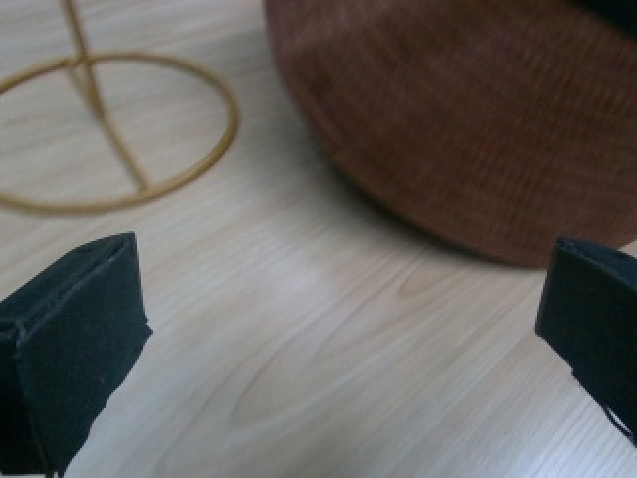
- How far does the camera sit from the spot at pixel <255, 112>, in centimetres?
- around 27.8 cm
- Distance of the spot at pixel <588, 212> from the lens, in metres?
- around 0.185 m
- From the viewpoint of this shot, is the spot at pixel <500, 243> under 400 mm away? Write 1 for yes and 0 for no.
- 1
